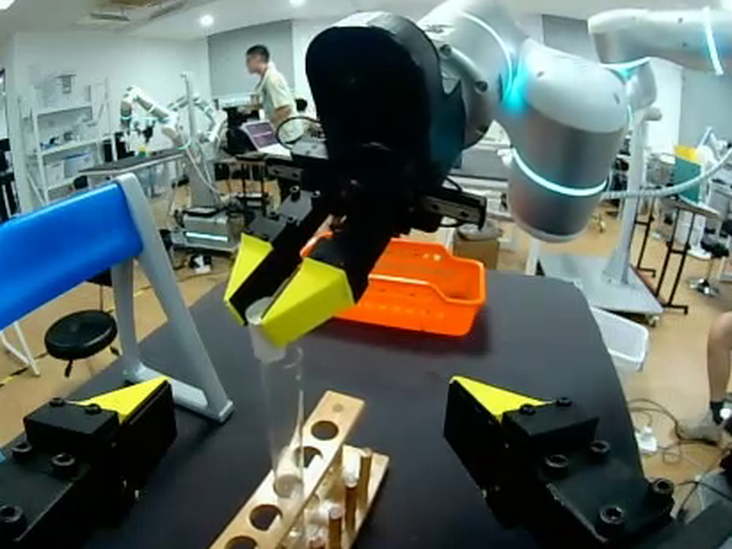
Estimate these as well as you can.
ok so pixel (x=119, y=251) and pixel (x=31, y=398), which one is further away from the camera in this shot
Use a full sentence.
Of pixel (x=119, y=251) and pixel (x=31, y=398), the one farther from the camera is pixel (x=31, y=398).

Tell me how far into the scene pixel (x=187, y=2) sits, measured from the camera. A rough figure will do. Use a full sentence.
Pixel (x=187, y=2) lies at roughly 3.2 m from the camera.

Estimate the depth separation of pixel (x=315, y=27) relative to pixel (x=439, y=143). A rough figure will do. Use a full sentence.
Relative to pixel (x=439, y=143), pixel (x=315, y=27) is further back by 4.5 m.

